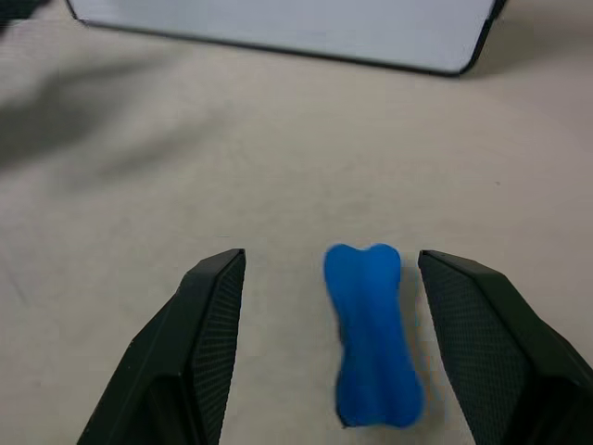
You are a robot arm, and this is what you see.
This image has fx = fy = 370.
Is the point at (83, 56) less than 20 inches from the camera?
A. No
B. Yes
B.
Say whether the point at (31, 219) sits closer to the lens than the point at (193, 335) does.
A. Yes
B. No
B.
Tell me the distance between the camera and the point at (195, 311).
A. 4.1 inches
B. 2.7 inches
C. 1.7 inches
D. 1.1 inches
B.
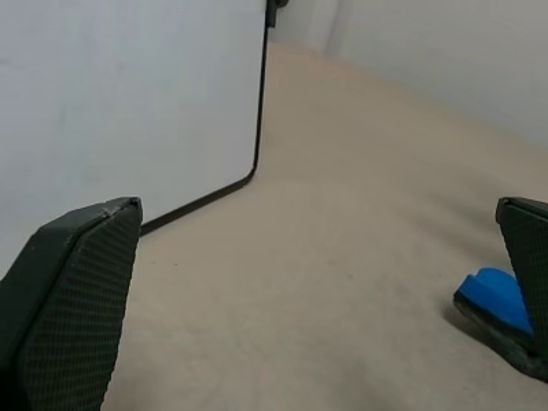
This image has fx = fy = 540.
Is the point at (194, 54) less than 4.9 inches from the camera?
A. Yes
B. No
B.
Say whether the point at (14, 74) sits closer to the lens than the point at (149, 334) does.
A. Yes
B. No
A.
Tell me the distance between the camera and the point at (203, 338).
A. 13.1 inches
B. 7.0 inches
B.
